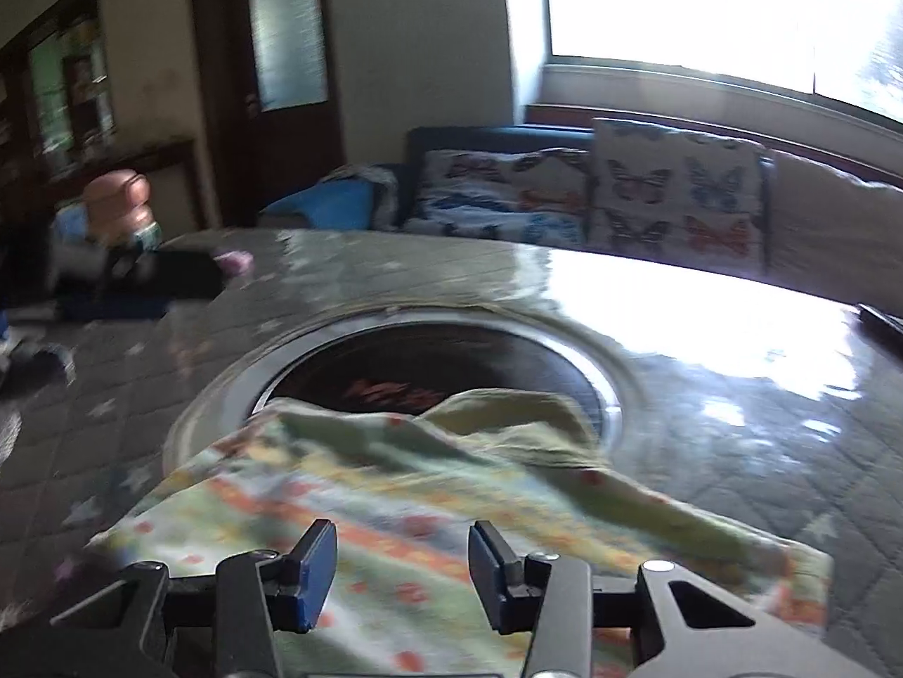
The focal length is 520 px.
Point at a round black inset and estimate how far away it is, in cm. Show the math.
Pixel: (395, 367)
Edge pixels: (303, 359), (591, 384)
Size in the image = sqrt((591 - 303)^2 + (384 - 359)^2) = 289 px
True size ≈ 21.7 cm
Distance = focal length * true size / size in the image = 520 * 21.7 / 289 = 39.0 cm
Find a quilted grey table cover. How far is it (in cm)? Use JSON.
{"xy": [762, 411], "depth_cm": 29.6}
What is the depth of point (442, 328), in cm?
42.9
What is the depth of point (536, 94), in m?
2.061
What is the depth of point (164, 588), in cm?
8.0
